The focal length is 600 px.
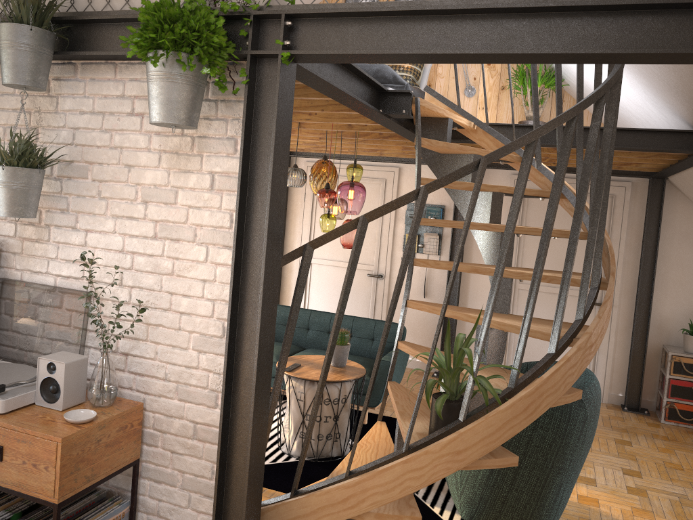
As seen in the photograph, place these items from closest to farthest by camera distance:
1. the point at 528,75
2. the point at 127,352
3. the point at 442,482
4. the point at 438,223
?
1. the point at 127,352
2. the point at 438,223
3. the point at 442,482
4. the point at 528,75

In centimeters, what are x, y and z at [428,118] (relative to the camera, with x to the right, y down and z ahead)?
(53, -75, 387)

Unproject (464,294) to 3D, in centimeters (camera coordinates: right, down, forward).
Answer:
(133, 67, 673)

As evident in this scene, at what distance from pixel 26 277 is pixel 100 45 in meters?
1.08

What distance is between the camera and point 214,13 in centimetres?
217

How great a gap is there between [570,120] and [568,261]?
0.60m

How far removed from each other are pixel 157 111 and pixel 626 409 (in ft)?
18.6

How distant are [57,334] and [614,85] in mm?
2743

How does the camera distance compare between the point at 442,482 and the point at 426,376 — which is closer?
the point at 426,376

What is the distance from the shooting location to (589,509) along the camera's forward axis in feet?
12.8

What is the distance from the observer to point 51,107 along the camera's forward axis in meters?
2.61

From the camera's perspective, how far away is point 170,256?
242 centimetres

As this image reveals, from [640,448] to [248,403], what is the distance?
13.6 ft

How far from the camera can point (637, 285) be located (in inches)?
240

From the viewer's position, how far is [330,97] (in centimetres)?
294

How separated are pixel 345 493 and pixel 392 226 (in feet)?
15.8

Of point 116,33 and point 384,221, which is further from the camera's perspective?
point 384,221

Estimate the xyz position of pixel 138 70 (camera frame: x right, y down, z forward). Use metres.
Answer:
(-0.85, -0.67, 2.46)

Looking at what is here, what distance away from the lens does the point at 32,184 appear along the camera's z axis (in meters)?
2.41

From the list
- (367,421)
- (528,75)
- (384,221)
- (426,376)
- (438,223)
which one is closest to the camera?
(426,376)

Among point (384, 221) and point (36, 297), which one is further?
point (384, 221)

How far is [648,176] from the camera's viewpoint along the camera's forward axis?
595 cm

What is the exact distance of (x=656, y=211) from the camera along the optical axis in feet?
19.6
